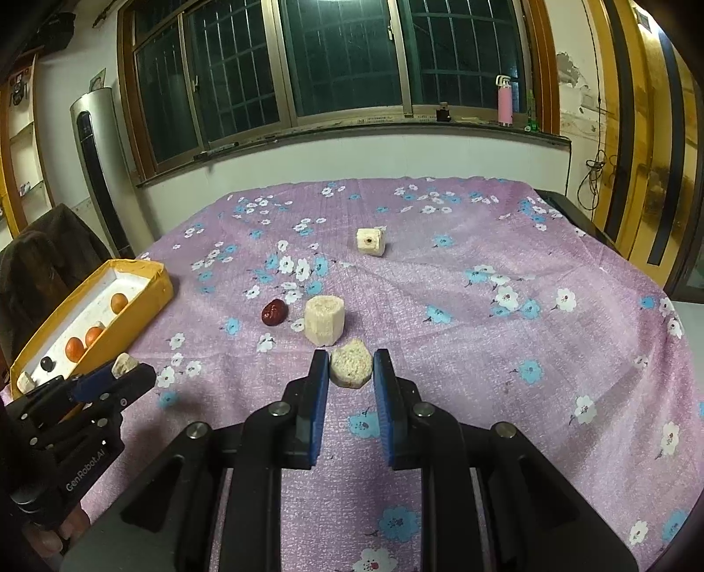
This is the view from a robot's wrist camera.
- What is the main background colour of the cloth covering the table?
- The main background colour of the cloth is purple.
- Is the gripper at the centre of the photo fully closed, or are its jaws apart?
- Its jaws are partly open, with an object held between the tips.
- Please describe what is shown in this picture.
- A black gripper with blue-edged jaws holds a pale chunk above a table covered with a floral cloth, on which rest other pale chunks and a dark red, wrinkled item, while a second gripper is beside a yellow-edged box at the left and a barred window is in the background.
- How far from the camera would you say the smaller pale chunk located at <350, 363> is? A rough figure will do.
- Approx. 4 inches
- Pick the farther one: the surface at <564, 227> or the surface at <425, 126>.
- The surface at <425, 126>
